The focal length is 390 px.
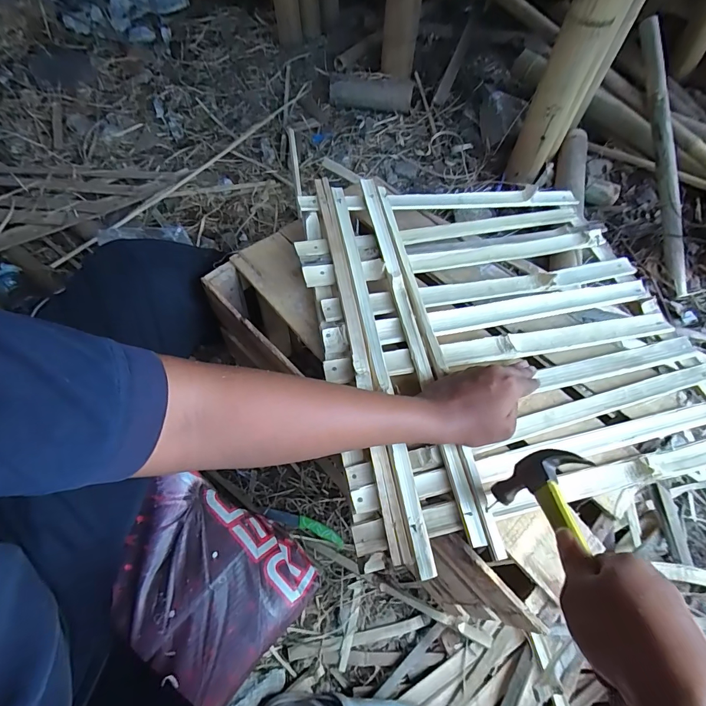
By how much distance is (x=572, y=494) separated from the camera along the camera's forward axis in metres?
0.430

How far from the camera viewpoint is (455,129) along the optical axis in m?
1.216

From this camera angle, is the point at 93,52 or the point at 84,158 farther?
the point at 93,52

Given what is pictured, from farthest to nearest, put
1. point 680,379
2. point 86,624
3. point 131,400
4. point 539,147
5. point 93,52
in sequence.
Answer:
1. point 93,52
2. point 539,147
3. point 680,379
4. point 86,624
5. point 131,400

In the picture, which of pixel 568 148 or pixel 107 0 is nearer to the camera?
pixel 568 148

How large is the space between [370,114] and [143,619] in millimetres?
1334

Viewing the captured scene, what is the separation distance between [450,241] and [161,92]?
45.57 inches

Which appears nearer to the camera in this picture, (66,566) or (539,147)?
(66,566)

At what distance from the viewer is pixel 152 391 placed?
26.5 cm

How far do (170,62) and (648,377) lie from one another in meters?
1.616

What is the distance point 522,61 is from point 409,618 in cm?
153.3

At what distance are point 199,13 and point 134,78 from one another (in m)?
0.411

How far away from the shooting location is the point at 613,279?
0.599 m

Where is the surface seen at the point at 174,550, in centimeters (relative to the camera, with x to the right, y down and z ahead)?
(-22.0, 24.3, 48.3)

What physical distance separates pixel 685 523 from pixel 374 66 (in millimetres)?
1470

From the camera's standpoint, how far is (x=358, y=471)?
0.429 metres

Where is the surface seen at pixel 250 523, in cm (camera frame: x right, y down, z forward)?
(-13.6, 22.5, 51.8)

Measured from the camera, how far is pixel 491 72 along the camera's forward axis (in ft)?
4.511

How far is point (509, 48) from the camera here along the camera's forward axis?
1.360m

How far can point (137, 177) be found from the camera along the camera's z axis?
0.995 metres

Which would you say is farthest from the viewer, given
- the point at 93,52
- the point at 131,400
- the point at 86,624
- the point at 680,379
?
the point at 93,52

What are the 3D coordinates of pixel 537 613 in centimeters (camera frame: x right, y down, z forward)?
(18.1, 25.6, 38.1)

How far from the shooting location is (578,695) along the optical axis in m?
0.633
